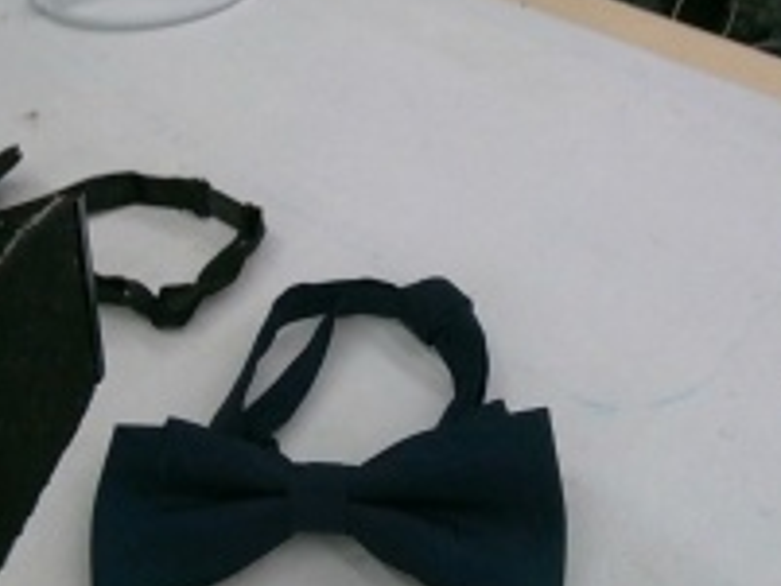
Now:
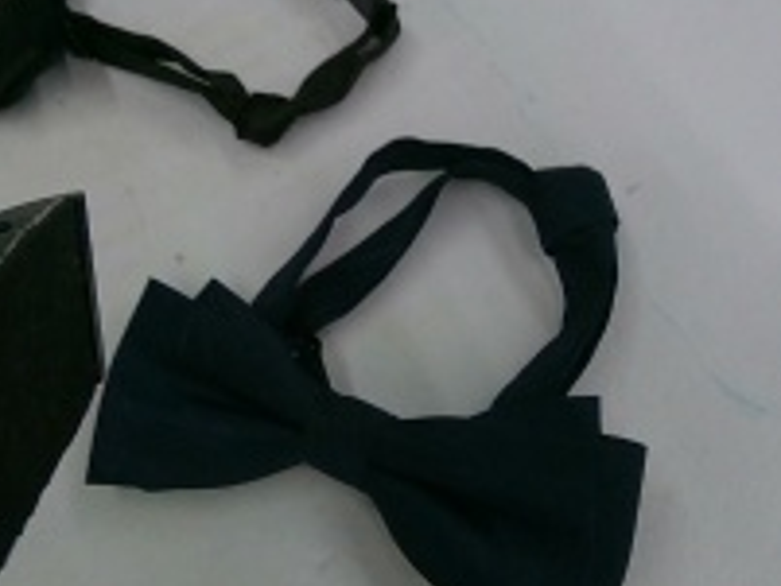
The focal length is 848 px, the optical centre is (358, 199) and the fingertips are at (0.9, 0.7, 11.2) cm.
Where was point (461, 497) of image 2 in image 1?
[428, 502]
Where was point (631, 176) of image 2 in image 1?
[472, 286]
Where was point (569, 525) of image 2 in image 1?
[513, 498]
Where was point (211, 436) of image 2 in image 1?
[203, 529]
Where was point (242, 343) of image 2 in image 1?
[212, 448]
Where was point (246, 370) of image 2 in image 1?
[222, 464]
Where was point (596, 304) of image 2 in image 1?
[476, 353]
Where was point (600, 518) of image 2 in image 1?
[534, 474]
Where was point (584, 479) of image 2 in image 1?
[513, 447]
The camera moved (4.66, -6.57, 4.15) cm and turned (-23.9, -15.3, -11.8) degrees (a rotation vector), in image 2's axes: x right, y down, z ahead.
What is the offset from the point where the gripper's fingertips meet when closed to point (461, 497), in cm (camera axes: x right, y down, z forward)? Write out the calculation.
Match in image 1: (428, 502)
Lens distortion: small
Without the rotation = (428, 502) rotated by (23.9, 15.3, 11.8) degrees = (629, 174)
Shift in y = 174 - 497 = -323 px
Pixels from centre = 174 - 199 = -25 px
Depth = (focal length * move down - pixels from centre * move ahead) / shift = (848 * (-6.57) - (-25) * 4.15) / (-323) = (-5571.36 - (-103.75)) / (-323) = -5467.61 / (-323) = 16.9 cm
Right of the camera = (x - centre x) * depth / focal length = (461 - 358) * 16.9 / 848 = 2.1 cm
Down from the camera = (y - centre y) * depth / focal length = (497 - 199) * 16.9 / 848 = 5.9 cm
From the fingertips = (right, down, depth) - fingertips = (2.1, 5.9, 16.9) - (0.9, 0.7, 11.2) = (1.2, 5.2, 5.7) cm
If I closed now, would that point be between the fingertips? no
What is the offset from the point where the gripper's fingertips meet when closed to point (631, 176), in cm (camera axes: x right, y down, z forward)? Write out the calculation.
Match in image 1: (472, 286)
Lens distortion: small
Without the rotation = (472, 286) rotated by (23.9, 15.3, 11.8) degrees = (745, -33)
Shift in y = -33 - 176 = -209 px
Pixels from centre = -33 - 199 = -232 px
Depth = (focal length * move down - pixels from centre * move ahead) / shift = (848 * (-6.57) - (-232) * 4.15) / (-209) = (-5571.36 - (-962.8)) / (-209) = -4608.56 / (-209) = 22.1 cm
Right of the camera = (x - centre x) * depth / focal length = (631 - 358) * 22.1 / 848 = 7.1 cm
Down from the camera = (y - centre y) * depth / focal length = (176 - 199) * 22.1 / 848 = -0.6 cm
From the fingertips = (right, down, depth) - fingertips = (7.1, -0.6, 22.1) - (0.9, 0.7, 11.2) = (6.2, -1.3, 10.9) cm
If I closed now, would that point be between the fingertips? no
